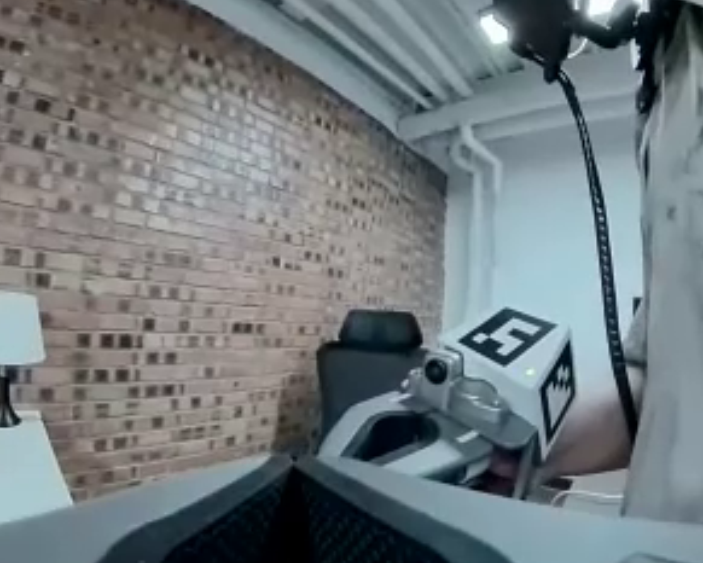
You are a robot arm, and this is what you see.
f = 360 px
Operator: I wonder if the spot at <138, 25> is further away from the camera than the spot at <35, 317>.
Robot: yes
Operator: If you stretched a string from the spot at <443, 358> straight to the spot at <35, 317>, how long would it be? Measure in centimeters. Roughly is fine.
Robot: 95 centimetres
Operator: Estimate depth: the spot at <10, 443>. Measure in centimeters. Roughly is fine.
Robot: 56 centimetres
